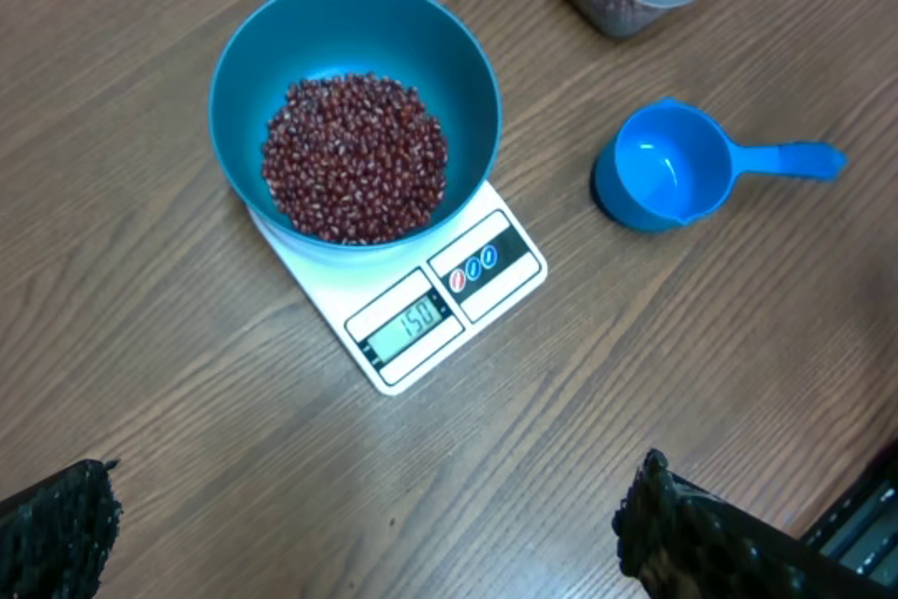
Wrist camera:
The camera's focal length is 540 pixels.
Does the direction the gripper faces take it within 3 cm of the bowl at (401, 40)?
No.

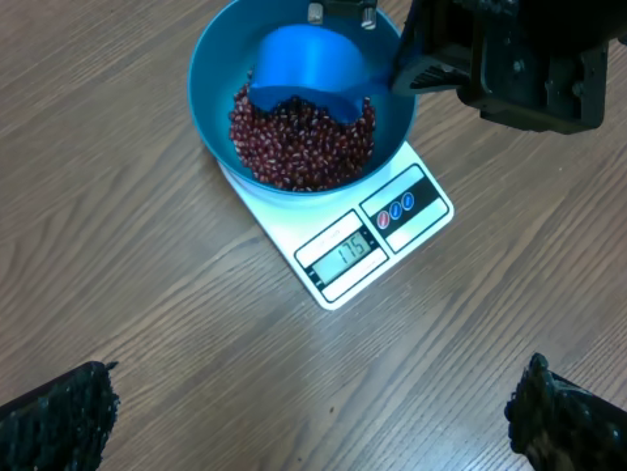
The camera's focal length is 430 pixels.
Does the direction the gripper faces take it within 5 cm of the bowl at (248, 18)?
No.

